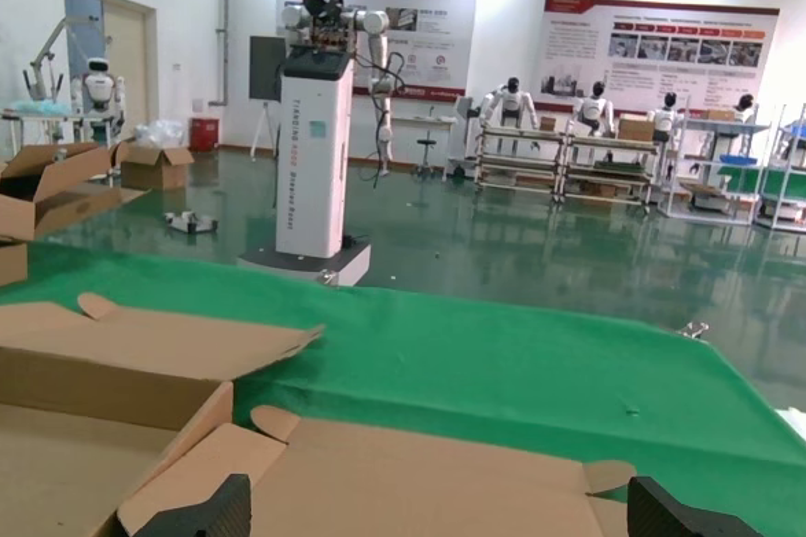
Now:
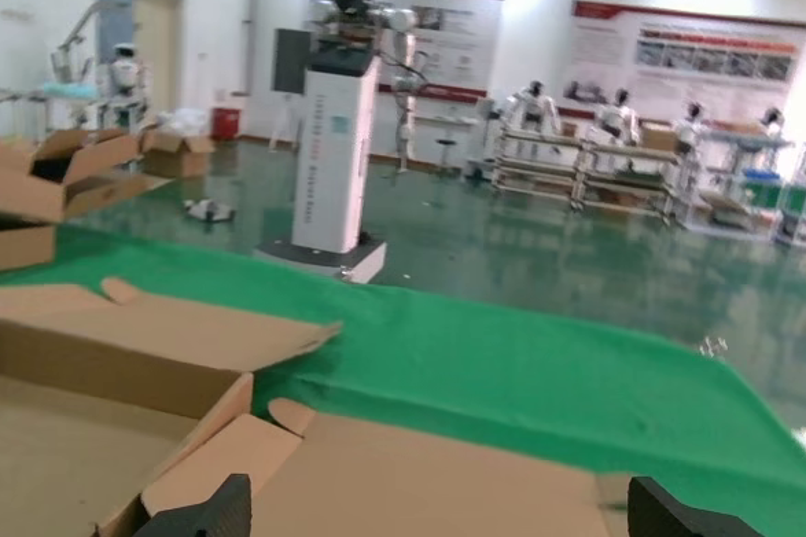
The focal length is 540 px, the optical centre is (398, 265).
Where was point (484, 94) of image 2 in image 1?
[462, 92]
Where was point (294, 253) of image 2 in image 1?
[278, 260]
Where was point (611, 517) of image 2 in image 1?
[599, 505]
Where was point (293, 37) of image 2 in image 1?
[267, 44]
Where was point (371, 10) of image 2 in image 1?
[344, 13]
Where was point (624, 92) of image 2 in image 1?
[600, 85]
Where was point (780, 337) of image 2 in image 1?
[765, 318]
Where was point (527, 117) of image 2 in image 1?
[506, 113]
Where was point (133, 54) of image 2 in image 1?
[107, 68]
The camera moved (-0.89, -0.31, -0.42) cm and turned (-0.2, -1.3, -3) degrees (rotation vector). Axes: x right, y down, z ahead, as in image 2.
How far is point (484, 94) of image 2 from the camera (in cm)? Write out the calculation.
Same point in image 1: (462, 92)
Lens distortion: small
Corrected for the turn = (462, 92) rotated by (0.2, 1.3, 3) degrees = (484, 93)
Shift in y = 93 - 94 = -1 px, too small to triangulate
Estimated depth ~ 673.0 cm
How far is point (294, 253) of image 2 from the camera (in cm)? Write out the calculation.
Same point in image 1: (278, 260)
Lens distortion: small
Corrected for the turn = (278, 260) rotated by (0.2, 1.3, 3) degrees = (291, 252)
Shift in x = 291 - 294 = -3 px, too small to triangulate
Estimated depth ~ 260.0 cm
